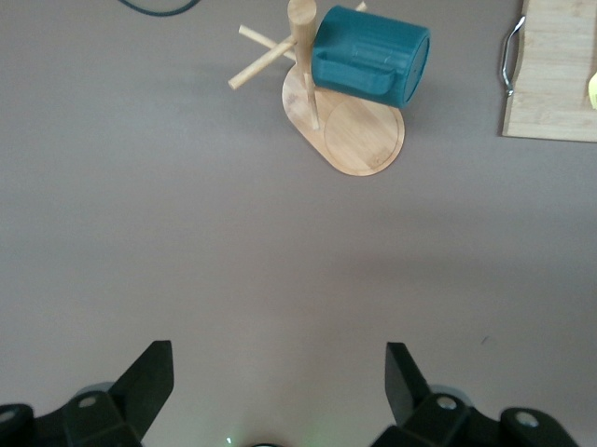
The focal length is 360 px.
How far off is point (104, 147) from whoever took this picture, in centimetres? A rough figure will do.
61cm
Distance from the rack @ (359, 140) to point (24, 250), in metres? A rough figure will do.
0.62m
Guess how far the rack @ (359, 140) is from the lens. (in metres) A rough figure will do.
0.59m
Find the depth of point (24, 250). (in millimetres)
644mm
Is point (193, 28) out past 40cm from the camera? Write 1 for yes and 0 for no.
1
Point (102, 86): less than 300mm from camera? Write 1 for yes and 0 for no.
0
